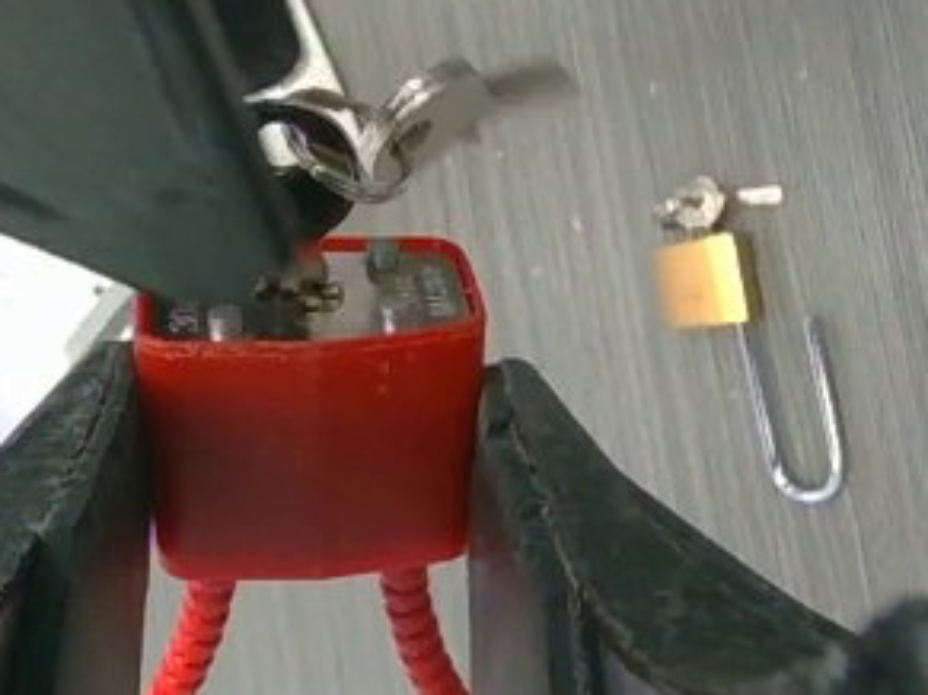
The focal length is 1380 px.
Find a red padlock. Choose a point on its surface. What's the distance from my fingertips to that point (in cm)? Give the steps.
Where the fingertips would meet: pixel (295, 394), depth ≈ 14.9 cm
Red padlock: pixel (314, 377), depth ≈ 12.7 cm
Forward = object depth - fingertip depth = 12.7 - 14.9 = -2.2 cm
Right of the fingertips ≈ 0.2 cm
Down from the fingertips ≈ -0.4 cm
Total distance = √(forward² + right² + down²) = √((-2.2)² + 0.2² + (-0.4)²) = 2.2 cm
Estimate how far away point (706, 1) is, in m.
0.407
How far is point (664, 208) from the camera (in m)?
0.412
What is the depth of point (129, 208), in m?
0.112
